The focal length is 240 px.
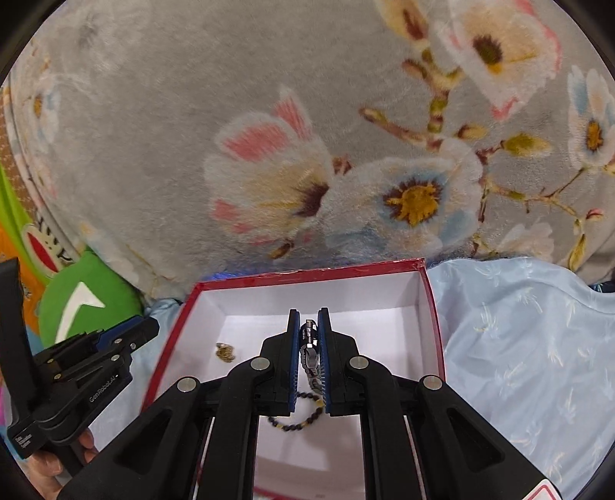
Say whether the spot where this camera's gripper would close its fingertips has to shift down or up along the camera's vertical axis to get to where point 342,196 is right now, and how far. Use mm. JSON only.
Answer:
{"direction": "up", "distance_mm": 107}

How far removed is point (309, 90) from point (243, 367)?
0.213 meters

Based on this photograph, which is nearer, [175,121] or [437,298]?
[175,121]

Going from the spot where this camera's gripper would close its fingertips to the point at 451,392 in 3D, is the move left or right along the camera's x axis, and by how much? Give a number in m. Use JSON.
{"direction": "right", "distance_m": 0.045}

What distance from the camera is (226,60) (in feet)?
0.493

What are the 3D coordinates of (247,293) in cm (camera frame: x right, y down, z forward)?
(-8.8, 5.0, 33.3)

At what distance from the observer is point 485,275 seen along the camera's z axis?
0.274 meters

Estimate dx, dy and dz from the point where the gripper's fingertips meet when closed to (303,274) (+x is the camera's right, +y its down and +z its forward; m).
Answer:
(-0.008, -0.017, 0.157)

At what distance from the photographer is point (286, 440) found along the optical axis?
8.67 inches

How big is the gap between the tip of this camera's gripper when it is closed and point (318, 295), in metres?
0.181

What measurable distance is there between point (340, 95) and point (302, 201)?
13.1 cm

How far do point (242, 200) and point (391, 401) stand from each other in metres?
0.270

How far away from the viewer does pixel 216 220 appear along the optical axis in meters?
0.312

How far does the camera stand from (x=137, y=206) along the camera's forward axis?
0.296 m

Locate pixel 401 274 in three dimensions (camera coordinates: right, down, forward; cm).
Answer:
(10.5, 1.8, 25.8)

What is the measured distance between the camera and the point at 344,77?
162 millimetres

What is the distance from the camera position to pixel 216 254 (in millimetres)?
375

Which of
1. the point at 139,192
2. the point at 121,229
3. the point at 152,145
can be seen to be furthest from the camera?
the point at 121,229

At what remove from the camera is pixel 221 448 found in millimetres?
43

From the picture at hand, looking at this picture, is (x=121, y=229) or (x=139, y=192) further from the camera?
(x=121, y=229)

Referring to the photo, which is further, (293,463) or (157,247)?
(157,247)

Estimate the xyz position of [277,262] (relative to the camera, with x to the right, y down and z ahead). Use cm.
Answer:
(-4.8, 0.7, 36.8)

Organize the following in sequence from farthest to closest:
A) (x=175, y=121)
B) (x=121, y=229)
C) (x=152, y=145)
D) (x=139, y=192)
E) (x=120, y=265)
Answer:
(x=120, y=265), (x=121, y=229), (x=139, y=192), (x=152, y=145), (x=175, y=121)

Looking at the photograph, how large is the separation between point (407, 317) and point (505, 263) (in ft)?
0.618

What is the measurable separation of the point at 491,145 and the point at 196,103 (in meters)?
0.307

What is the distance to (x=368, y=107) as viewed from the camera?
0.181 m

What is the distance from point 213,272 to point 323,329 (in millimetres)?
360
